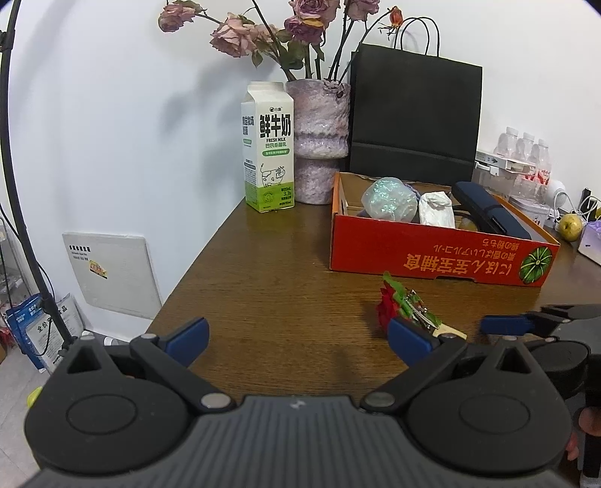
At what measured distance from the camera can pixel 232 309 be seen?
0.862ft

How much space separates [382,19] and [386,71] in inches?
7.03

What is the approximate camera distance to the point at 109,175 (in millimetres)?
657

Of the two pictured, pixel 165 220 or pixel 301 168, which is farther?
pixel 165 220

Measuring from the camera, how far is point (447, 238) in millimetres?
279

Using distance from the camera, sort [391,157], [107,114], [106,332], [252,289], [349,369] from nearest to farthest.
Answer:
[349,369] → [252,289] → [391,157] → [107,114] → [106,332]

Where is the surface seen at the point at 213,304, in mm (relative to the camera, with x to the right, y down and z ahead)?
(-86, 54, 268)

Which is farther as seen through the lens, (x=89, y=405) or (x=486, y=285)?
(x=486, y=285)

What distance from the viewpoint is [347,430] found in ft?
0.162

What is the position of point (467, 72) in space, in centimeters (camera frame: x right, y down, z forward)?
(31.5, -33.2, 37.4)

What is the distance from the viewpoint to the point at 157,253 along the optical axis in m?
0.762

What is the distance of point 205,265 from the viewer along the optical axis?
1.091ft

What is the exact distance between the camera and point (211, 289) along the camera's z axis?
29.0 cm

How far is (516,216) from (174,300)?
52.5 cm

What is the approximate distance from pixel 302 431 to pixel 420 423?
0.026 m

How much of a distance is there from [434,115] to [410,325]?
467mm

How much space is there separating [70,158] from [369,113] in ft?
2.878

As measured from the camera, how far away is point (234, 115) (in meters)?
0.572

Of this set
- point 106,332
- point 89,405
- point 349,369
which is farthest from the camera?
point 106,332

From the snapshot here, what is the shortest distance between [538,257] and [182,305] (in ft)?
1.431

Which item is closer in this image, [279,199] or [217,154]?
[279,199]

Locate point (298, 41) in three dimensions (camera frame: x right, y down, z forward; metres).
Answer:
(0.000, -0.338, 0.363)

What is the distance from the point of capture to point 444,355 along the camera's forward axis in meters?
0.079
